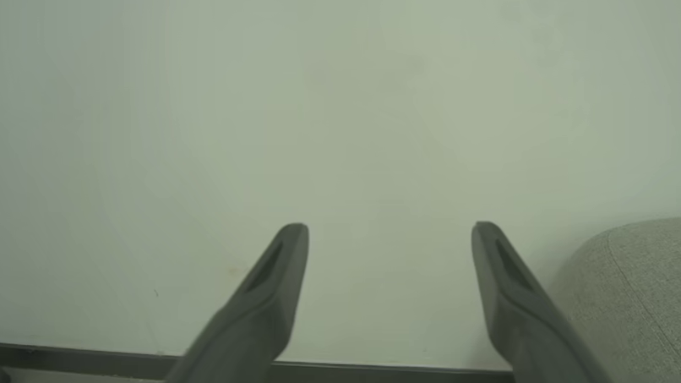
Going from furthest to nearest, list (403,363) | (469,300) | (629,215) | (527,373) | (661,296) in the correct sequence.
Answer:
(403,363) → (469,300) → (629,215) → (661,296) → (527,373)

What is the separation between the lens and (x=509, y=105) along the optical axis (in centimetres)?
37.4

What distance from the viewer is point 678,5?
30.7 centimetres

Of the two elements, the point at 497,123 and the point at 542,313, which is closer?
the point at 542,313

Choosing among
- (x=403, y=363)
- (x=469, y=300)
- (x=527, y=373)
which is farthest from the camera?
(x=403, y=363)

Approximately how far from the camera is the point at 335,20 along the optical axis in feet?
1.255

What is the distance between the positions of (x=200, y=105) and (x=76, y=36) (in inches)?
5.18

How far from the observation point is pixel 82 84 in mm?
467

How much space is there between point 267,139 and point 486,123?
0.724 ft

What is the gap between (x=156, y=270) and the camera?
0.558 metres

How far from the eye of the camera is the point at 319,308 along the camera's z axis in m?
0.532

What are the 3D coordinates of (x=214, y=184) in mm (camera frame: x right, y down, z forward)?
(-137, -7, 484)

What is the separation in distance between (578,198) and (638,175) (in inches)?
2.37

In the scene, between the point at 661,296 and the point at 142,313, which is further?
the point at 142,313

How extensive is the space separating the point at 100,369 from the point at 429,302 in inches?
20.30

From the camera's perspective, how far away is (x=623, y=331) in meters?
0.252

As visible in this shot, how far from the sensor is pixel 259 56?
16.22 inches

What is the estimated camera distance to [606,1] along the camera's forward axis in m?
0.321

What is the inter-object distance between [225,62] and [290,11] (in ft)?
0.267

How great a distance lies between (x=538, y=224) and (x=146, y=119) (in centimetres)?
42.7

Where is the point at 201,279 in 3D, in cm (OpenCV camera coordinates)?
(-17.4, 11.2, 54.8)

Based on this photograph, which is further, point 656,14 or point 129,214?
point 129,214

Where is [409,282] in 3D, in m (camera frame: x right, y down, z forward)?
(0.082, 0.109, 0.486)
